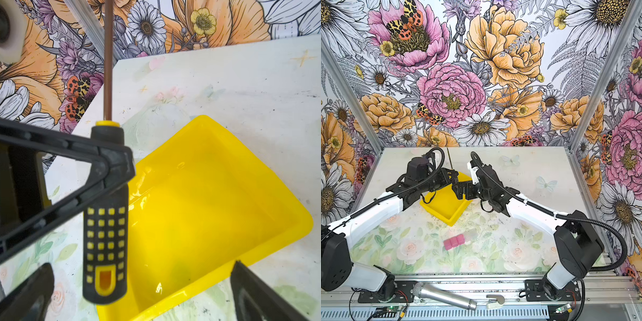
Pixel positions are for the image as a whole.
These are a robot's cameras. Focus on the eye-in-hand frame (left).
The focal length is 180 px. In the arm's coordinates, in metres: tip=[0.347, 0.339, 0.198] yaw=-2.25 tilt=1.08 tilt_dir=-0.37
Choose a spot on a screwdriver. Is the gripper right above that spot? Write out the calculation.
Screwdriver: pixel (105, 245)
Spot straight below the gripper: (205, 276)
Error right in the picture ≈ -0.011 m
Error up in the picture ≈ 0.009 m
Picture right, in the arm's axes = (cos(yaw), sin(yaw)) = (cos(-2.25), sin(-2.25)) = (-0.628, -0.778)
Picture up, in the arm's axes = (-sin(yaw), cos(yaw)) = (0.778, -0.628)
Move = error right × picture right + error up × picture up = -0.011 × (-0.628, -0.778) + 0.009 × (0.778, -0.628) = (0.014, 0.003) m
Goal = tip + move = (0.347, 0.339) + (0.014, 0.003) = (0.361, 0.342) m
Length of the move = √(0.014² + 0.003²) = 0.014 m
Lined up (within 0.02 m)? 0.014 < 0.02, so yes
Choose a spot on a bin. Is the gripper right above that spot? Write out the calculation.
Bin: pixel (209, 208)
Spot straight below the gripper: (205, 276)
Error right in the picture ≈ 0.010 m
Error up in the picture ≈ 0.085 m
Picture right, in the arm's axes = (cos(yaw), sin(yaw)) = (cos(-2.25), sin(-2.25)) = (-0.628, -0.778)
Picture up, in the arm's axes = (-sin(yaw), cos(yaw)) = (0.778, -0.628)
Move = error right × picture right + error up × picture up = 0.010 × (-0.628, -0.778) + 0.085 × (0.778, -0.628) = (0.060, -0.061) m
Goal = tip + move = (0.347, 0.339) + (0.060, -0.061) = (0.407, 0.278) m
Length of the move = √(0.060² + (-0.061)²) = 0.086 m
Lined up (within 0.02 m)? 0.086 ≥ 0.02, so no
